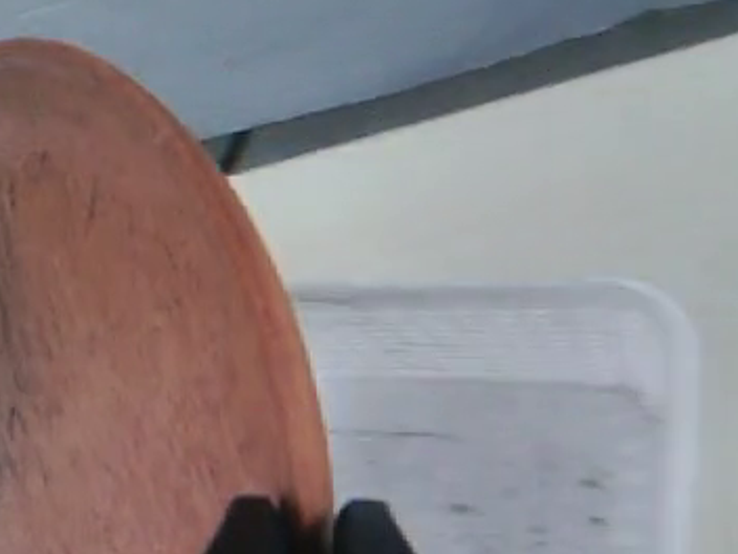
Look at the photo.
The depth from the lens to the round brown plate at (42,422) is 17.1 centimeters.
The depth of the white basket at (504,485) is 32.2 centimeters.
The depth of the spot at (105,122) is 15.0 centimeters.
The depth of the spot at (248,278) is 12.9 centimeters.
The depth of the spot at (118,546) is 15.6 centimeters.
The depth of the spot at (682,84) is 33.4 centimeters.
